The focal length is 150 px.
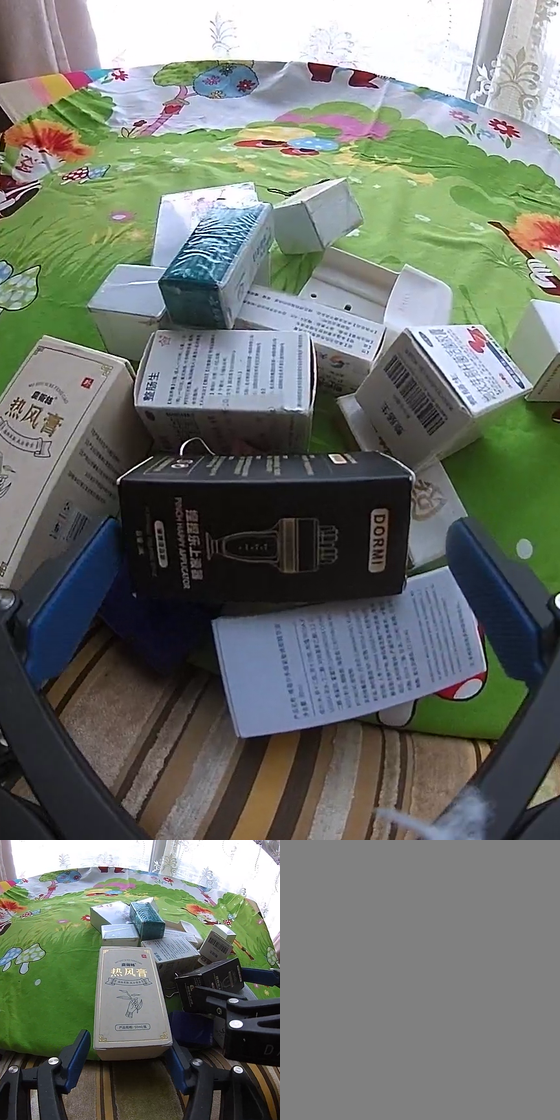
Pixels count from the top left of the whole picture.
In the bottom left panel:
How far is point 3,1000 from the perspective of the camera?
12.7 cm

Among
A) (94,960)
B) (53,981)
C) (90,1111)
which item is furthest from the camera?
(94,960)

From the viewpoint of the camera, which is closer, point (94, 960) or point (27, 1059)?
point (27, 1059)

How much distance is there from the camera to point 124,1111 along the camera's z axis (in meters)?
0.082

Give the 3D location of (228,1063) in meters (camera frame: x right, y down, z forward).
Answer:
(0.100, 0.087, 0.121)

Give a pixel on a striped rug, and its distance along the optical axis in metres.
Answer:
(127, 1103), 0.089 metres

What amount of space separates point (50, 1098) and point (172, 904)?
47.0cm

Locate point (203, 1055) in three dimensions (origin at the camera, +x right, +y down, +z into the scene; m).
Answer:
(0.073, 0.082, 0.139)

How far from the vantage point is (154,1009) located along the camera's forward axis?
0.102 metres

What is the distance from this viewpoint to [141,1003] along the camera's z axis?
104mm

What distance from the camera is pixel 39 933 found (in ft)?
0.724

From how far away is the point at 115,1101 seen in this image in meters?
0.090

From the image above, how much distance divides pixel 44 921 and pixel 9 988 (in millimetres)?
181

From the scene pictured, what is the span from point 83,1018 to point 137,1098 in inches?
3.69

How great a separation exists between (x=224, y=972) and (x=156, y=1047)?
0.099 m

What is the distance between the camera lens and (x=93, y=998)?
15.6 centimetres

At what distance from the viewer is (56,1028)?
0.413ft

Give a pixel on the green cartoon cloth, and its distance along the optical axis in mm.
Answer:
[20, 976], 154 mm

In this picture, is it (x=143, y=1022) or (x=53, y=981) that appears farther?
(x=53, y=981)
